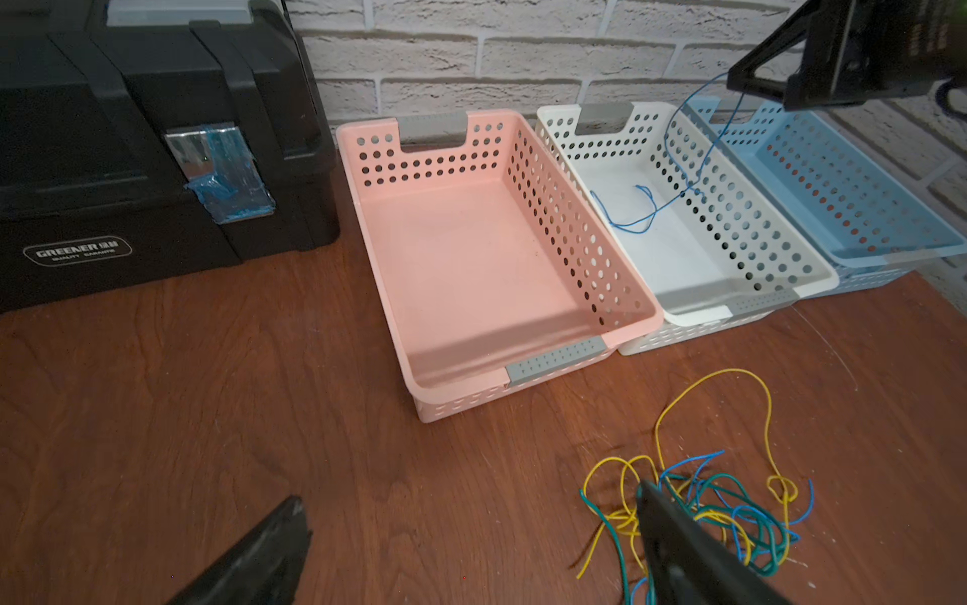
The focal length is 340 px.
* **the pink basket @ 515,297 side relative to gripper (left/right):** right
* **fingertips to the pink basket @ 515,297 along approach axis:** 26.4 centimetres
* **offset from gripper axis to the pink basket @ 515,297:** 4.1 centimetres to the right and 6.3 centimetres down
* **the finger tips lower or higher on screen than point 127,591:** higher
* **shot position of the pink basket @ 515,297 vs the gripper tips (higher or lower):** higher
